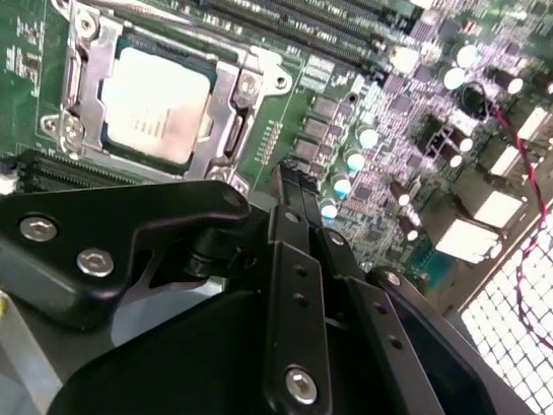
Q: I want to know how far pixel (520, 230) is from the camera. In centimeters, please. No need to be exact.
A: 17 cm
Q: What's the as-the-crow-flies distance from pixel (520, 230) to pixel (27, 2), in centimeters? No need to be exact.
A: 22 cm
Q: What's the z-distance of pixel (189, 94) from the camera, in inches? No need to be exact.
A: 7 in
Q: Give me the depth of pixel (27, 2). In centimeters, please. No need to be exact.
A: 16 cm
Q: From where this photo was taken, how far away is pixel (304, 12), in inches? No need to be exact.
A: 6 in
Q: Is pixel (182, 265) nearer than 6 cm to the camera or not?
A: no
